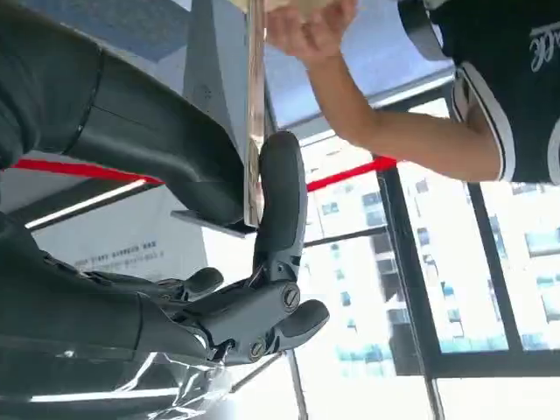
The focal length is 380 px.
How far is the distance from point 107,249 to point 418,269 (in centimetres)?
297.6

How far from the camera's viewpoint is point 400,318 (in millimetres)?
3560

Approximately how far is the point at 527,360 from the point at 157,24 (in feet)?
11.173

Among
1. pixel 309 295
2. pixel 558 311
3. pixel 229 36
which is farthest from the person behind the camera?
pixel 309 295

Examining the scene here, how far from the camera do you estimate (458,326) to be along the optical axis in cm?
317.8

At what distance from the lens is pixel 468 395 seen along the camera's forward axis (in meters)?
3.199

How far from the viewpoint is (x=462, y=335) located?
3.162 metres

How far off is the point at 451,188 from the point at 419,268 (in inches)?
28.64

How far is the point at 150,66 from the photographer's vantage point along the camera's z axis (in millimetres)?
2017

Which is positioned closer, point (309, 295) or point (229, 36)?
point (229, 36)

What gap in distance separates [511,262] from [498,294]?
270mm

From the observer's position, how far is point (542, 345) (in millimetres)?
2912

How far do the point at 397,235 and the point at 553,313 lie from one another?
125.0cm

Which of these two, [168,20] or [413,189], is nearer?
[168,20]

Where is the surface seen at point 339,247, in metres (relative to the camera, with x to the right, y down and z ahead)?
(0.591, 0.376, 3.860)

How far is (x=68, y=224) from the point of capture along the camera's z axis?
4.018 m

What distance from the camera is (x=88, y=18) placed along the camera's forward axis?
5.009ft

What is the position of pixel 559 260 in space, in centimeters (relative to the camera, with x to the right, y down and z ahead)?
(207.9, 37.5, 288.1)

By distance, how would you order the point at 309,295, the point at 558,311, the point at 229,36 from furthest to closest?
the point at 309,295 → the point at 558,311 → the point at 229,36

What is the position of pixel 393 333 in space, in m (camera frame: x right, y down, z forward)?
(1.059, 1.164, 3.584)

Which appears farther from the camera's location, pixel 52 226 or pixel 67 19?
pixel 52 226

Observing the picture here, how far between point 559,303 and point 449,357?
915 millimetres

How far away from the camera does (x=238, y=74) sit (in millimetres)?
1412
